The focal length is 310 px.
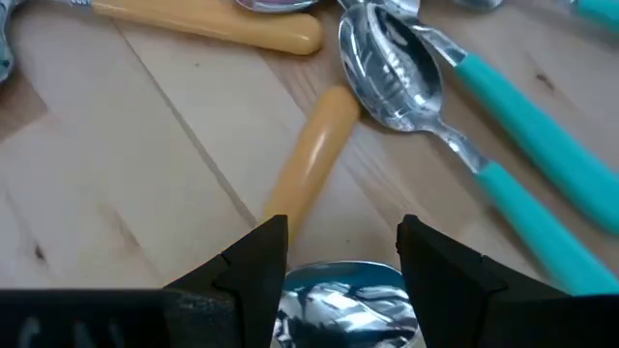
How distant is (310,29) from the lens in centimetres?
14.1

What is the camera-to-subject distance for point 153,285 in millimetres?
127

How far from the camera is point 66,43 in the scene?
0.14 metres

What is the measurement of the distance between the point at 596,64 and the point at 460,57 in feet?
0.23

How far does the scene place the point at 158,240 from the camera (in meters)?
0.13

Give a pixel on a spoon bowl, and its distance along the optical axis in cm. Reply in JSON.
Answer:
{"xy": [345, 296], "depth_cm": 10.8}

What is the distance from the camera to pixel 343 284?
0.359ft

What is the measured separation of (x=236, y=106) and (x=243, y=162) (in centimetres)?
2.6

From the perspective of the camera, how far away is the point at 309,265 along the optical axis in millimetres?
116

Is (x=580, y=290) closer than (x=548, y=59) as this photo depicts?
Yes

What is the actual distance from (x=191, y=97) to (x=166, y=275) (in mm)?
77

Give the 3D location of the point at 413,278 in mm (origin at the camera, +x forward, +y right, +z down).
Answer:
(90, 30, 30)

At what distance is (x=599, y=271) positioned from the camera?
12.6 centimetres

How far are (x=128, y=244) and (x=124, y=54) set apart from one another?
8.5 centimetres

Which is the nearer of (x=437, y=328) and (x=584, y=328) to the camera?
(x=584, y=328)

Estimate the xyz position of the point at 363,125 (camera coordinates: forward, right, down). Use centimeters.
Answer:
(14.0, 2.3, -2.2)

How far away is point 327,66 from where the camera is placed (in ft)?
0.47

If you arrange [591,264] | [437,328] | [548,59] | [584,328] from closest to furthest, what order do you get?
[584,328] < [437,328] < [591,264] < [548,59]
